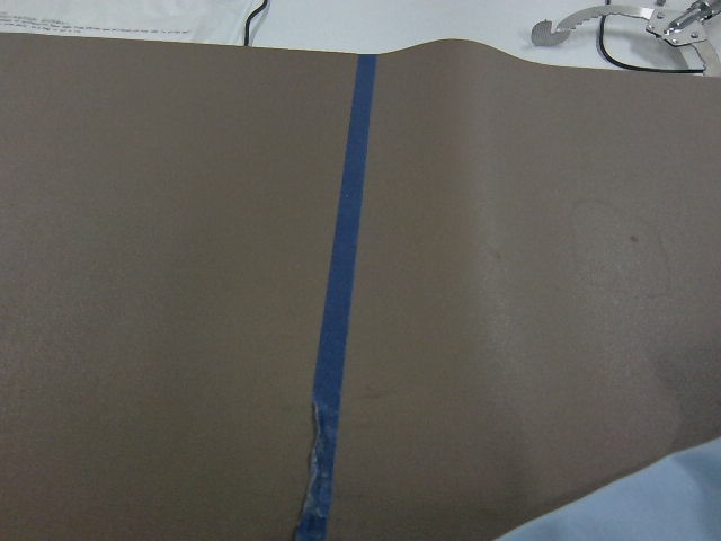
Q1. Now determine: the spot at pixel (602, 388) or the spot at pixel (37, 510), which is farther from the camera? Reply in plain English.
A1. The spot at pixel (602, 388) is farther.

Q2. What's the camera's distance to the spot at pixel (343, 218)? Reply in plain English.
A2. I'd estimate 8.9 in.

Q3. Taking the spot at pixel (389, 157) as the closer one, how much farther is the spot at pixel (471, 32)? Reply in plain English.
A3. About 9.4 in.

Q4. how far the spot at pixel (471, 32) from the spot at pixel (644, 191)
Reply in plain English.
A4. Somewhere around 12.2 in.

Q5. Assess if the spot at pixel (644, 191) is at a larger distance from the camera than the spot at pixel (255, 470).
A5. yes

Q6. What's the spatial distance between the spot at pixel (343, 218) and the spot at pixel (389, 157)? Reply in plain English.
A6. Looks like 1.7 in.

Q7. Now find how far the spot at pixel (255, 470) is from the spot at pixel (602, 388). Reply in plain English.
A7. I'd say 4.8 in.

